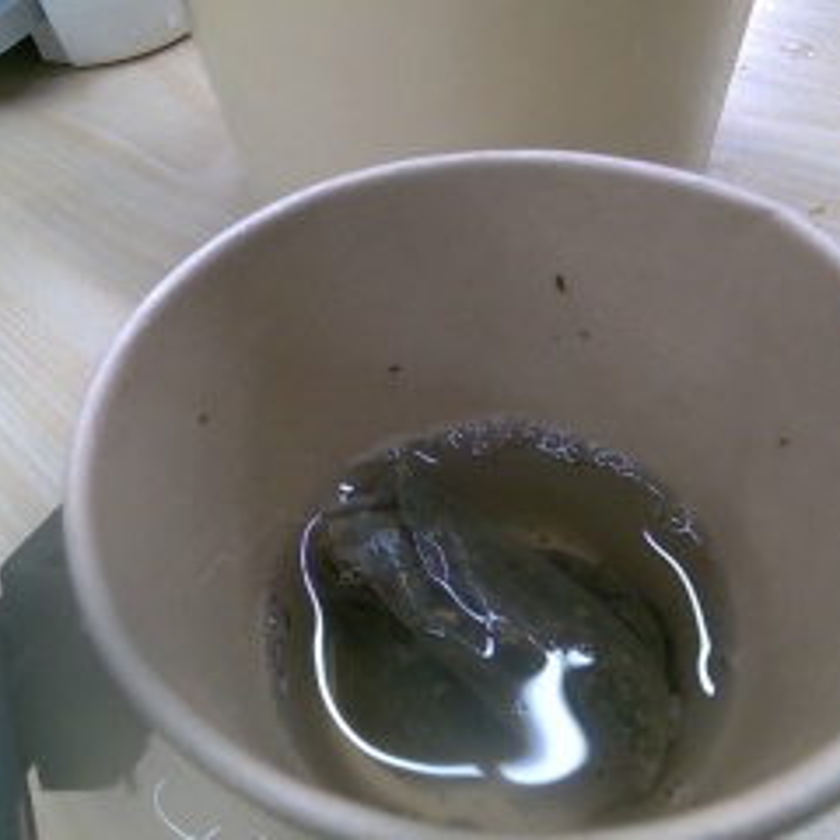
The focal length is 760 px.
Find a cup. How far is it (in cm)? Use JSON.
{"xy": [358, 82], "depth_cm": 15.7}
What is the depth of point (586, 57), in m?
0.149
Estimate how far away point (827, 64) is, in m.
0.247
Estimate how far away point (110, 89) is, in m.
0.279
